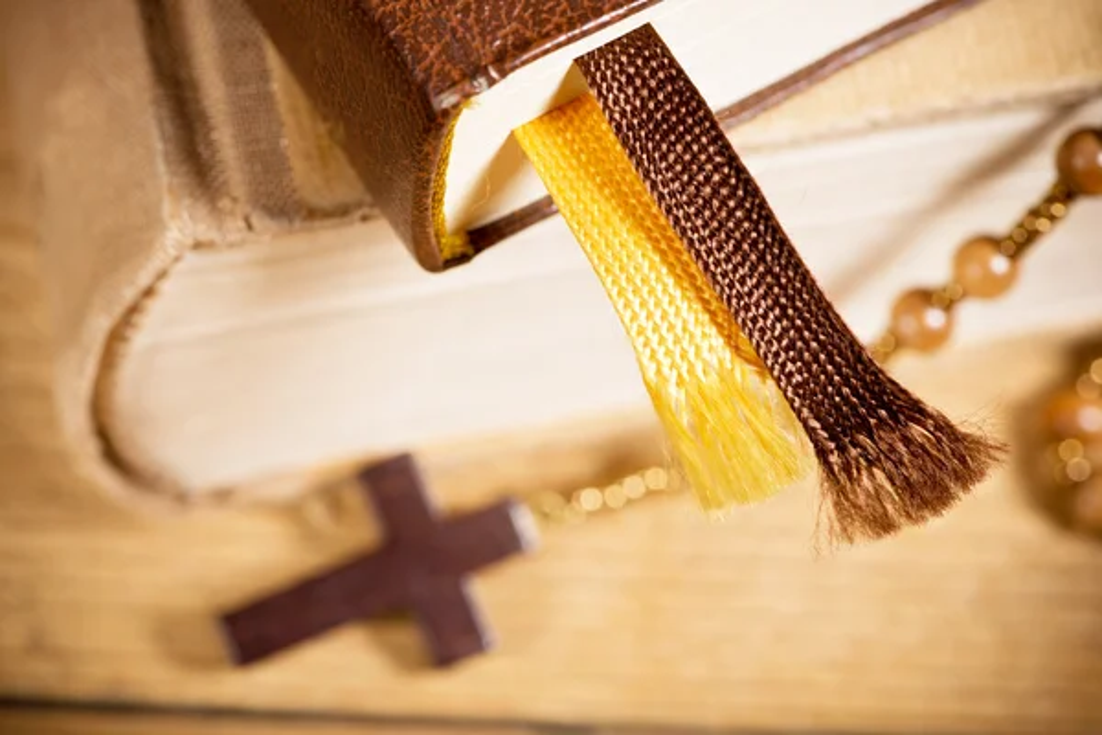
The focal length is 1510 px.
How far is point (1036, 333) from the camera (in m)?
0.201
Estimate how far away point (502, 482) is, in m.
0.203
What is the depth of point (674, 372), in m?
0.130
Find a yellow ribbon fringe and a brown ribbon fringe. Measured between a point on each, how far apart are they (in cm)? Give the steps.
Yellow ribbon fringe: at (669, 316), depth ≈ 13.1 cm
Brown ribbon fringe: at (783, 305), depth ≈ 12.5 cm
Difference across the image ≈ 0.9 cm
Depth difference = 13.1 - 12.5 = 0.6 cm
Straight-line distance = sqrt(difference across the image^2 + depth difference^2) = sqrt(0.9^2 + 0.6^2) = 1.1 cm
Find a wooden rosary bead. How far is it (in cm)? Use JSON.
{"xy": [983, 269], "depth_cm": 17.0}
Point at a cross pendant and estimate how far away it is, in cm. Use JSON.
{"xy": [393, 576], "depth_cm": 19.5}
